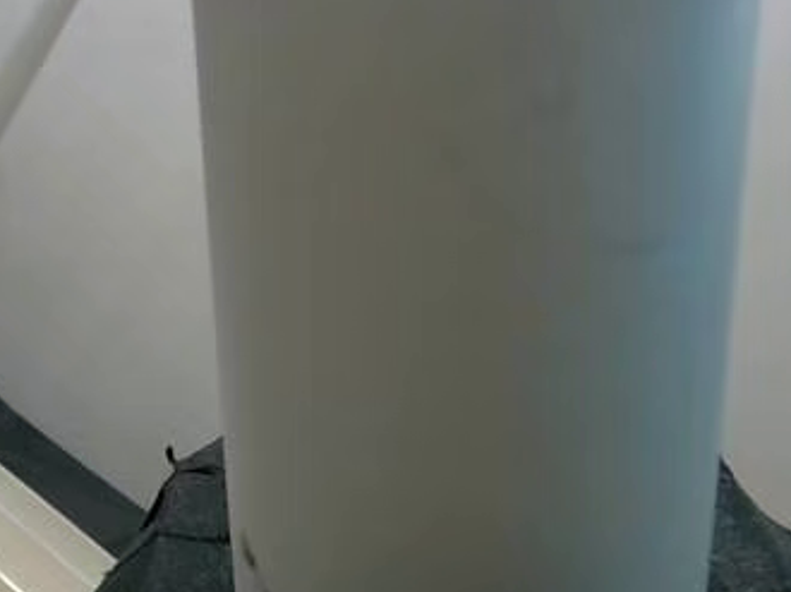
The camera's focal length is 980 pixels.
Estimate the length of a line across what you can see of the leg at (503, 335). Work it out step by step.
Actual span ≈ 3.1 cm
Edges: (216, 335), (727, 335)
Apparent span = 727 − 216 = 511 px
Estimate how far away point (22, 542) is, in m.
0.664
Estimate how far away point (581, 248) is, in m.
0.053
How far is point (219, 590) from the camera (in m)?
0.068
